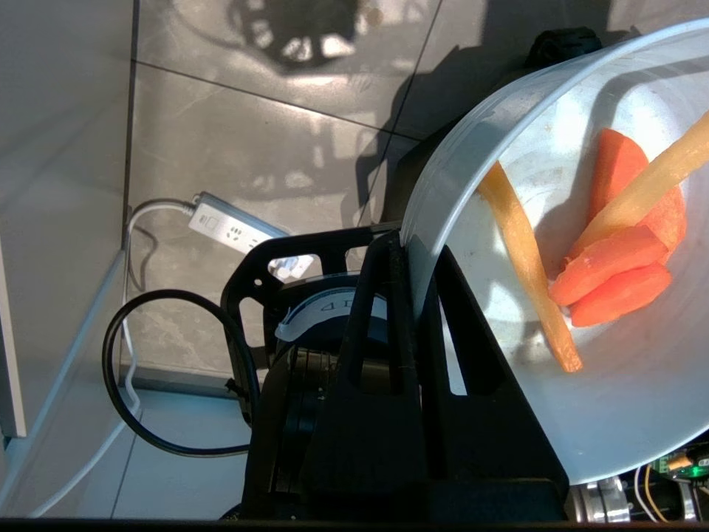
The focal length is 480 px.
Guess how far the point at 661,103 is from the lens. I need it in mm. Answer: 176 mm
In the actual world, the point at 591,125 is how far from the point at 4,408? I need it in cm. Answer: 44.9 cm
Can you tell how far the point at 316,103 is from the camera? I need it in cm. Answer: 67.9 cm
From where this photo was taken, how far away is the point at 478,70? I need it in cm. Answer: 67.0 cm
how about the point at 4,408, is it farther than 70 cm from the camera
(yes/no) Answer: no
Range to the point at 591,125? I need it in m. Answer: 0.183 m
